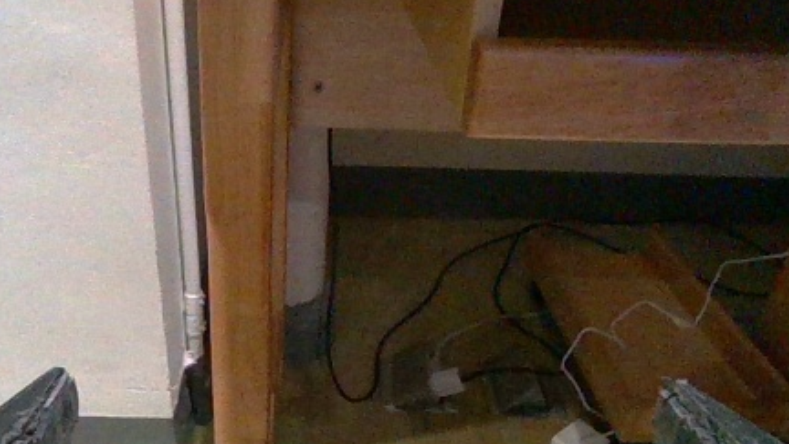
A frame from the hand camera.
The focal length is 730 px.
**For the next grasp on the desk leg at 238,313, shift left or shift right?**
The answer is left.

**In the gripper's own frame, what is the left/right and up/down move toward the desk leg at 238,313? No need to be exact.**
It's 5 cm left and 19 cm down.

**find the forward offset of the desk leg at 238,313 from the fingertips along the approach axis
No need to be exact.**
Around 30 cm to go.

